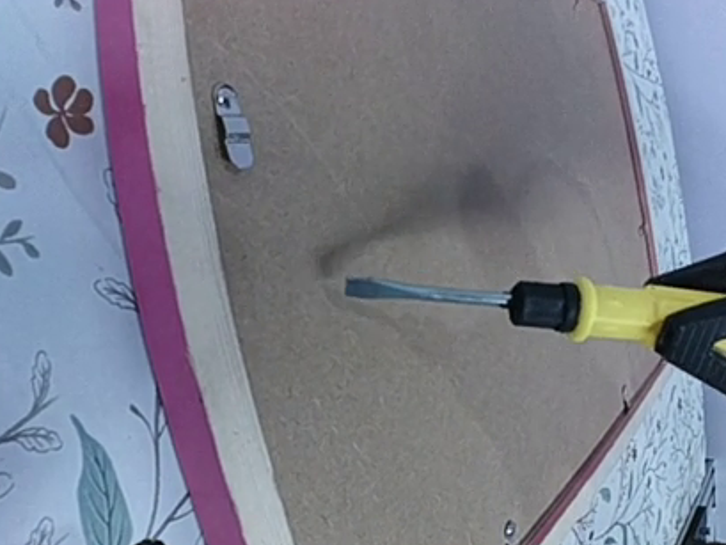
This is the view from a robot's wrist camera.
**The spot at pixel (286, 7) nearer to the lens than the spot at pixel (249, 490)?**
No

**The spot at pixel (123, 270) nearer to the lens than the spot at pixel (647, 363)?**
Yes

**The spot at pixel (474, 473) nearer to the lens than the spot at pixel (22, 171)?**
No

